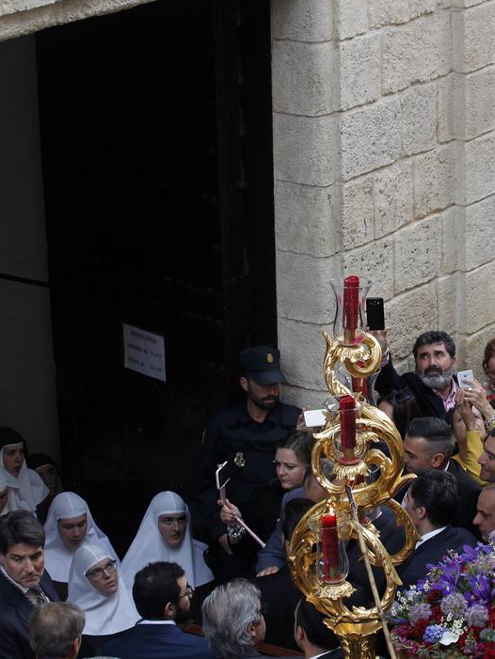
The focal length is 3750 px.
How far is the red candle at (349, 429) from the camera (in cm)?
1037.3
